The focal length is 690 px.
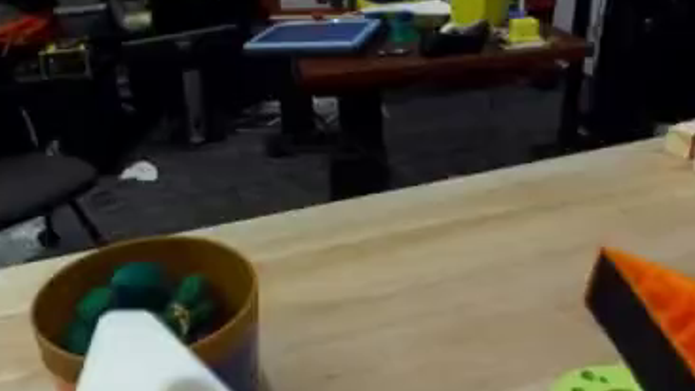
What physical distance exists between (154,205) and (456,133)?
145.4cm

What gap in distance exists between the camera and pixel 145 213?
9.068 feet

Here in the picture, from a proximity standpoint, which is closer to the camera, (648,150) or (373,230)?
(373,230)

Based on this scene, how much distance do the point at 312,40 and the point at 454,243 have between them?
1165mm

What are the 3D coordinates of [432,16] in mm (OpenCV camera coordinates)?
(207, -447, 1772)

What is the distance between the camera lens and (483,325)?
536mm

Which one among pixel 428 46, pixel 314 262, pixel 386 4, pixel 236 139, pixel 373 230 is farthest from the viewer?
pixel 236 139

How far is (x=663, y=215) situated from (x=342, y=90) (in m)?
0.992

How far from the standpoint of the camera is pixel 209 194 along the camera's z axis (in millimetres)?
2893

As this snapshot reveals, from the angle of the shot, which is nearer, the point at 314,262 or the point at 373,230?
the point at 314,262

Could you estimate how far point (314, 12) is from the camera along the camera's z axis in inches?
84.44

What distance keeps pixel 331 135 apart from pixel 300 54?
5.067 ft

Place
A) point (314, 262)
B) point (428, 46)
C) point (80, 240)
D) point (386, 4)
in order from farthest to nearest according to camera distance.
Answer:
point (80, 240) → point (386, 4) → point (428, 46) → point (314, 262)

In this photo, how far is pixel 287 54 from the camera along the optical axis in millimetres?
1699

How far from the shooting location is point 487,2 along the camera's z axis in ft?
5.512

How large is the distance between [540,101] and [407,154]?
3.187 feet

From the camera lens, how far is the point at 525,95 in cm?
379.6

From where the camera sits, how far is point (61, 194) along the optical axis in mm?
1914

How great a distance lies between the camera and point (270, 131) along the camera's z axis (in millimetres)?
3552

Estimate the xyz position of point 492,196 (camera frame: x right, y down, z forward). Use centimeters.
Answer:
(14.8, 0.1, 73.4)

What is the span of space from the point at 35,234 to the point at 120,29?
132.4cm

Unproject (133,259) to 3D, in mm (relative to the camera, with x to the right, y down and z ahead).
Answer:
(-149, 44, 468)

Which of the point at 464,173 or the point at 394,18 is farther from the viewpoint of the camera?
the point at 464,173
